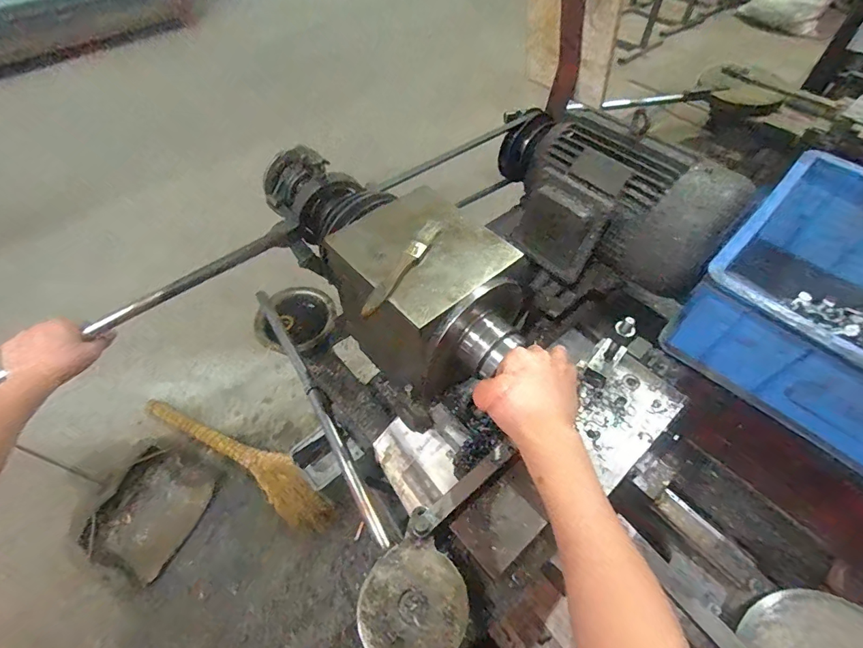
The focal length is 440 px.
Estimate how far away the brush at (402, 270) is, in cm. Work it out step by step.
Opposite edges: (438, 221), (364, 317)
Actual size parallel to the image plane ≈ 13.2 cm
Apparent size = √((438 − 364)² + (317 − 221)²) = 121 px
Distance from the camera = focal length × actual size ÷ apparent size = 440 × 13.2 ÷ 121 = 48.0 cm
